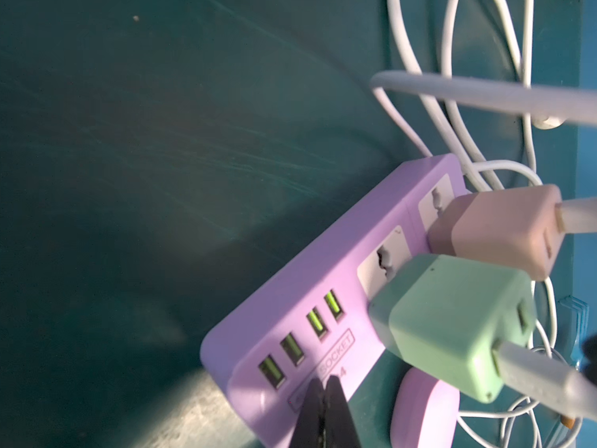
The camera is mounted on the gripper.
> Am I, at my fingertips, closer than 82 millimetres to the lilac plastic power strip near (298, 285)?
yes
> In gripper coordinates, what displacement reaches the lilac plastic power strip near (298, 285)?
left by 10 millimetres, up by 24 millimetres, forward by 20 millimetres
